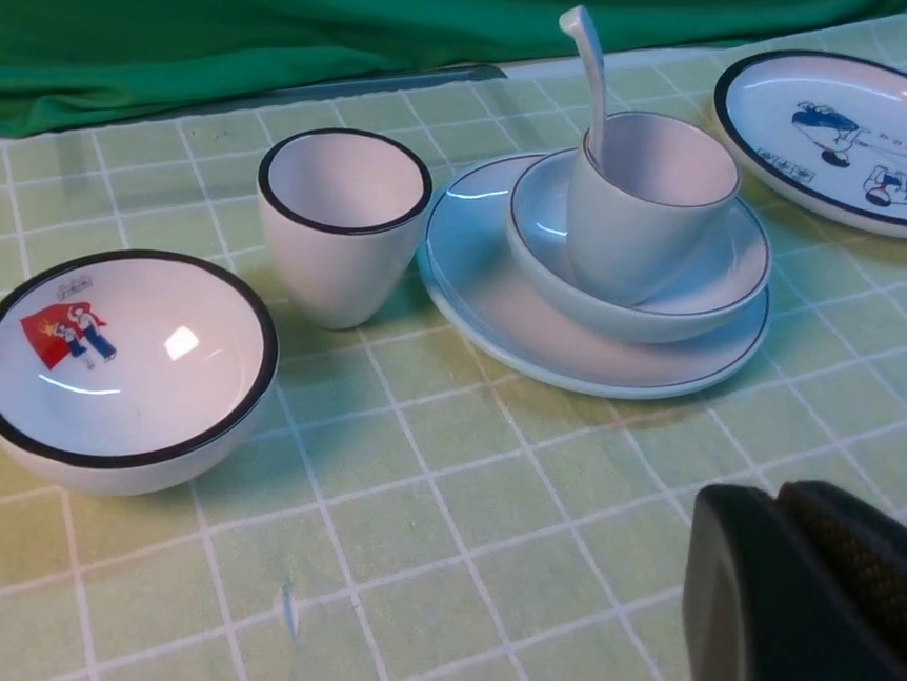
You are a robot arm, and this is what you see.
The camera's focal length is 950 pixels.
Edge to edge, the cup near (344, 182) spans 6.9 centimetres.
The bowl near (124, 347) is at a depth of 40.9 centimetres.
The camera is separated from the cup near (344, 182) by 44.3 centimetres.
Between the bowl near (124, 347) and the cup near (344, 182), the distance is 12.4 centimetres.
